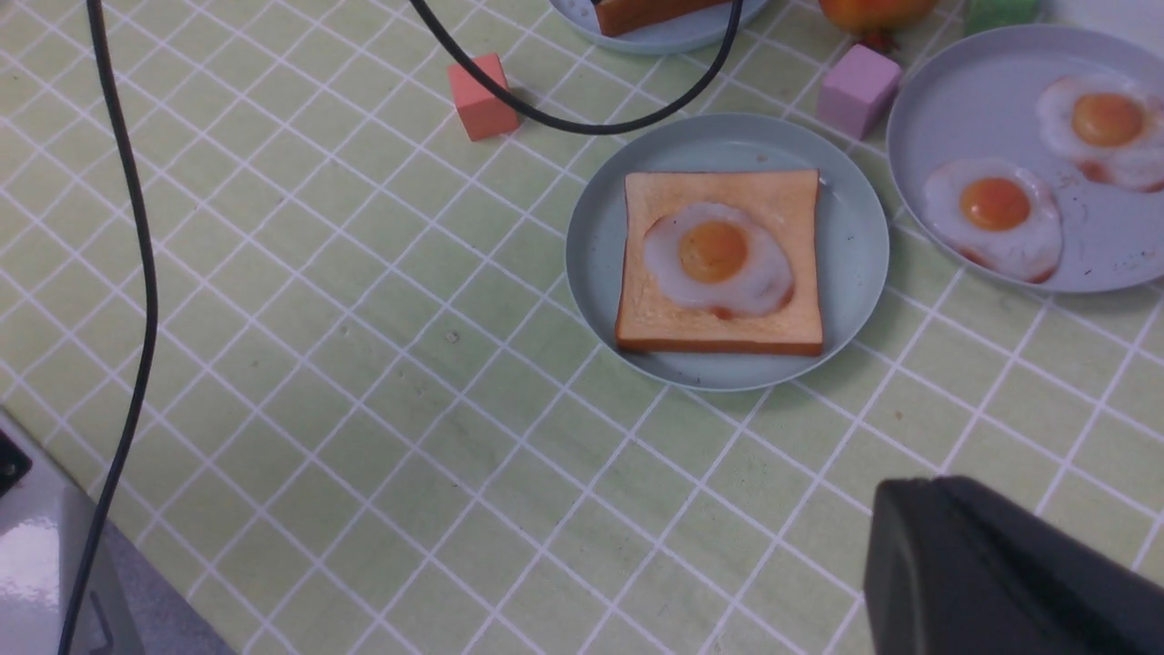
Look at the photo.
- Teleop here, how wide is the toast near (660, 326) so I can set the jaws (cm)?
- 11.1 centimetres
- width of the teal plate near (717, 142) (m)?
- 0.190 metres
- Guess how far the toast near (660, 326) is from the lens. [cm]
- 47.2 centimetres
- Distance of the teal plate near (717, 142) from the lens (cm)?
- 53.5 centimetres
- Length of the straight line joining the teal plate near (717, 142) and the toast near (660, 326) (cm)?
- 14.2 centimetres
